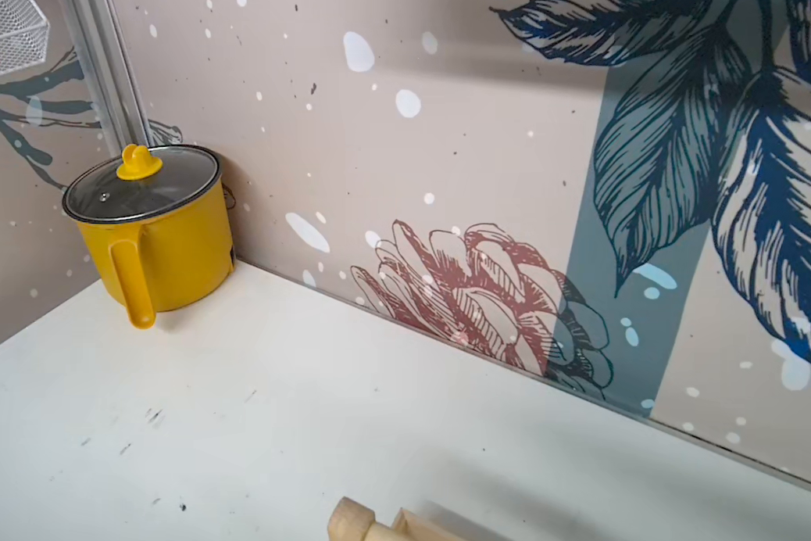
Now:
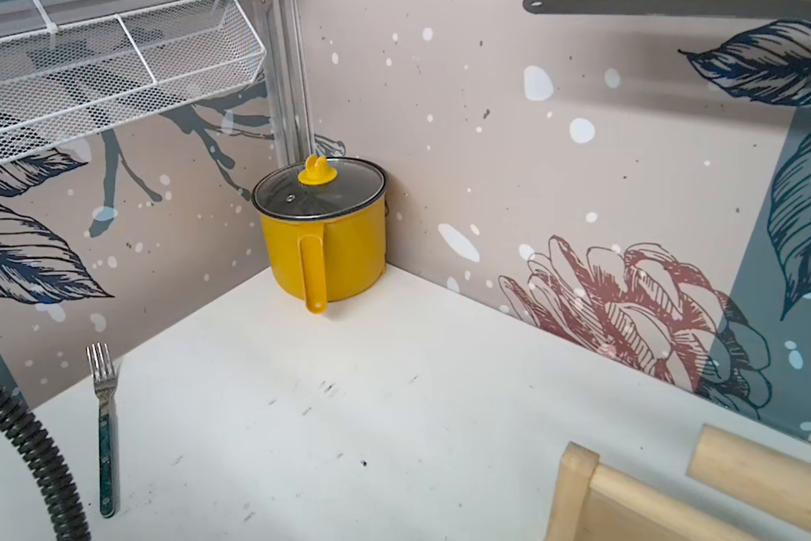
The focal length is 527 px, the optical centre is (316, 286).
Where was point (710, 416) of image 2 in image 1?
[553, 407]
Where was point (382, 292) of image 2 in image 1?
[228, 295]
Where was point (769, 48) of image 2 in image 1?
[576, 2]
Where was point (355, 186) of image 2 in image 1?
[186, 177]
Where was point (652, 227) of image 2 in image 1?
[487, 207]
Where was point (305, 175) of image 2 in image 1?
[124, 169]
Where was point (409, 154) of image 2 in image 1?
[245, 137]
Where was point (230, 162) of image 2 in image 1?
[45, 157]
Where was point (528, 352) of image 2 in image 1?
[377, 350]
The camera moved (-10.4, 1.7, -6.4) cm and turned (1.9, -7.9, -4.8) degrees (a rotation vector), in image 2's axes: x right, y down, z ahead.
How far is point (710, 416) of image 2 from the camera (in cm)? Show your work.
Same point in image 1: (553, 407)
Lens distortion: small, but non-square pixels can throw off triangulation
Estimated depth ≈ 47.3 cm
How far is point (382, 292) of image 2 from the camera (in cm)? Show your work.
Same point in image 1: (228, 295)
Lens distortion: small
Without the rotation = (228, 295) rotated by (-1.9, 7.9, 4.8) degrees = (300, 308)
Shift in x = 300 - 382 = -82 px
Pixels from centre = 300 - 316 = -16 px
Depth = (focal length × move right - pixels from centre × move ahead) / shift = (527 × (-10.4) - (-16) × (-6.4)) / (-82) = (-5480.8 - 102.4) / (-82) = -5583.2 / (-82) = 68.1 cm
